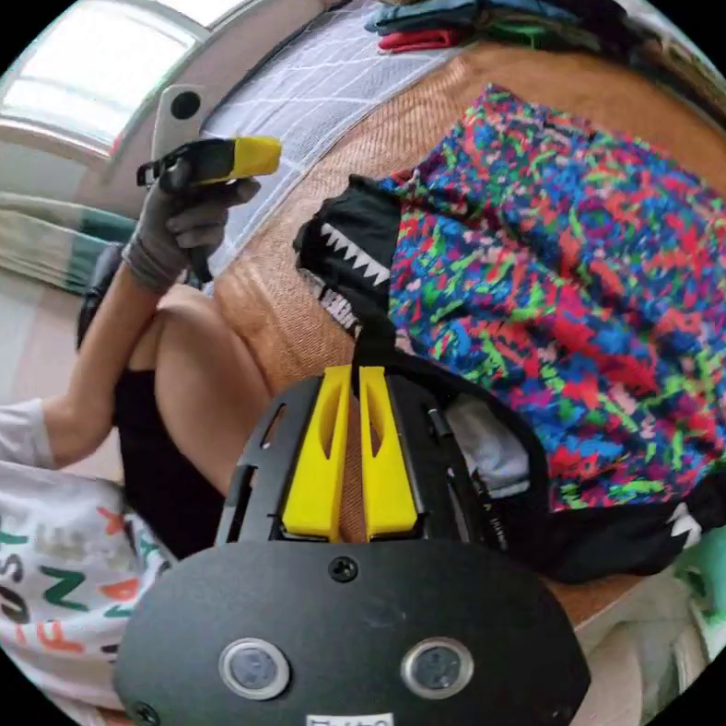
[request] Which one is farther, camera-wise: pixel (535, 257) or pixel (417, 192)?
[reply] Pixel (417, 192).
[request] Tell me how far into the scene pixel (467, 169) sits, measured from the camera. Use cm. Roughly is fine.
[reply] Approx. 26 cm.
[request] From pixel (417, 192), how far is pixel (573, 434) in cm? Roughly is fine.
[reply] Approx. 32 cm.
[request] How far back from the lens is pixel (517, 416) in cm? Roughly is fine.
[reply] Approx. 20 cm.
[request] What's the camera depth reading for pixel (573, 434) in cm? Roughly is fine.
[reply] Approx. 17 cm.
